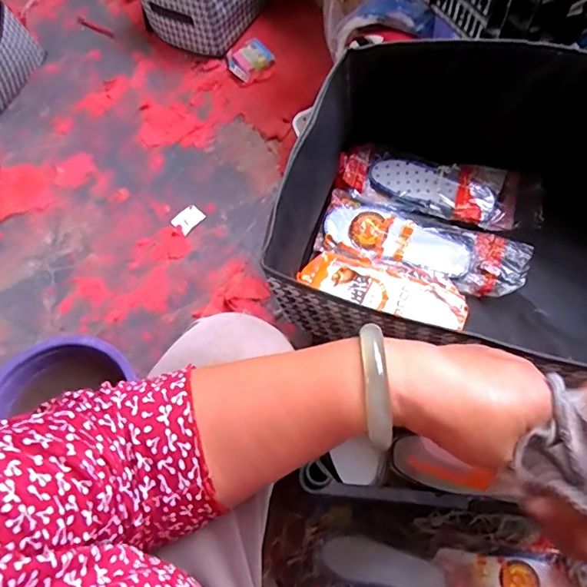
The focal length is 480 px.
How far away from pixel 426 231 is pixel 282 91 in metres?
0.706

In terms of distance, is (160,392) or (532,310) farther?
(532,310)

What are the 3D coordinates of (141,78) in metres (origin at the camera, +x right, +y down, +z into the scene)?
(-0.417, -0.591, 1.323)

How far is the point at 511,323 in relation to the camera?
564mm

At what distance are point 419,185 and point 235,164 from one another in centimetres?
58.6

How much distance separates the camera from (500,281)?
57.2 cm

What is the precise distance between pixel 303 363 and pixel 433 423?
0.082 meters

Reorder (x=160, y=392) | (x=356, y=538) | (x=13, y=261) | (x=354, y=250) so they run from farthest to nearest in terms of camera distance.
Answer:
(x=13, y=261) > (x=356, y=538) > (x=354, y=250) > (x=160, y=392)

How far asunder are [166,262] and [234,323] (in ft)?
2.196

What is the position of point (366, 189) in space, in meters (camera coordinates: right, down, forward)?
(0.100, -0.142, 0.657)

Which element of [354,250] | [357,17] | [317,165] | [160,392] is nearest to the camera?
[160,392]

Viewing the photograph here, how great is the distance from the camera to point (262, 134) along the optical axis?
1.150m

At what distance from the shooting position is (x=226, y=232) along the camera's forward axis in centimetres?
103.6

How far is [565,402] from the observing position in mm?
271

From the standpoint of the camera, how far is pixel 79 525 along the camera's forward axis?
0.249 m

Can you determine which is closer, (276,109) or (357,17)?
(357,17)

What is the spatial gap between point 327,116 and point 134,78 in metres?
1.013

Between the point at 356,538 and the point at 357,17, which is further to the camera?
the point at 357,17

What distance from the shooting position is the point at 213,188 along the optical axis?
1107 millimetres

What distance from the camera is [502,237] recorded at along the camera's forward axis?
601mm

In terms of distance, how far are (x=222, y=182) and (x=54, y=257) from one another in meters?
0.418

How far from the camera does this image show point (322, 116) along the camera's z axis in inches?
20.19

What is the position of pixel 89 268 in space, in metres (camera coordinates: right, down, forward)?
(-0.440, -0.054, 1.038)
